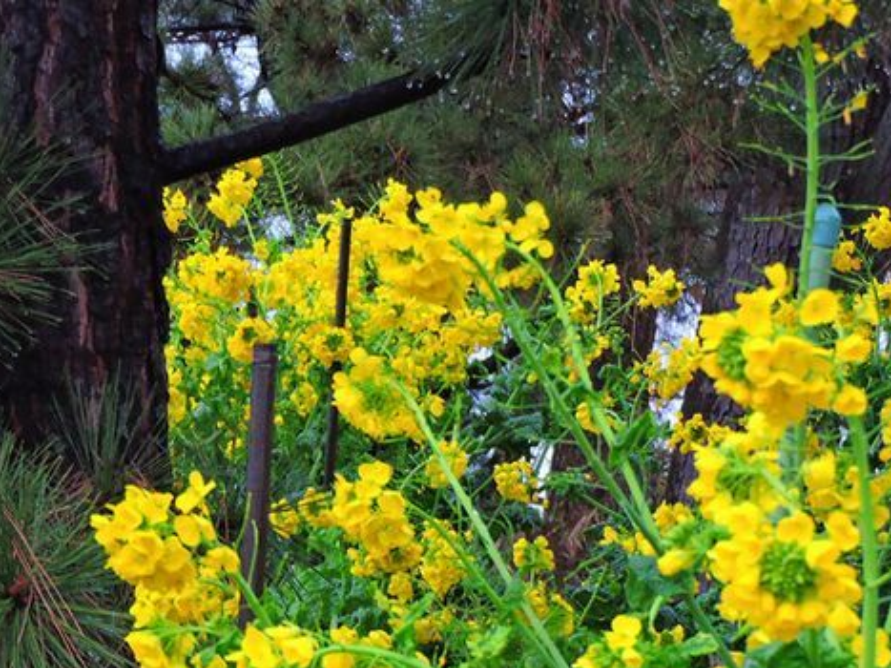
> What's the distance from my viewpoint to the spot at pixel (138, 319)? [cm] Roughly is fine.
293cm
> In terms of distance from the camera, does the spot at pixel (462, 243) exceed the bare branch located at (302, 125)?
no
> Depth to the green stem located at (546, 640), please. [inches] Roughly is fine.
85in
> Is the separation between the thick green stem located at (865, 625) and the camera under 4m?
yes
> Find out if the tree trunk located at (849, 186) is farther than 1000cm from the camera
no
